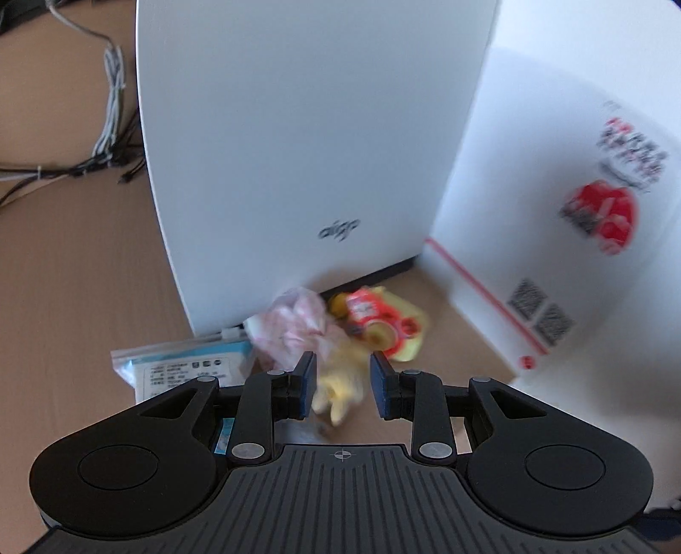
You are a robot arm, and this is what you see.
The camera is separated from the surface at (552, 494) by 4.3 centimetres.
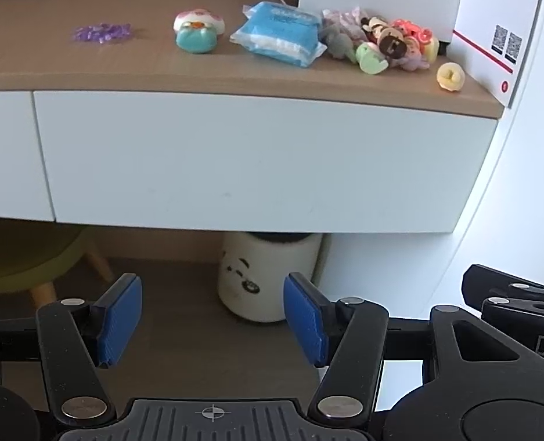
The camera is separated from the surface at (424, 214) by 48.5 centimetres.
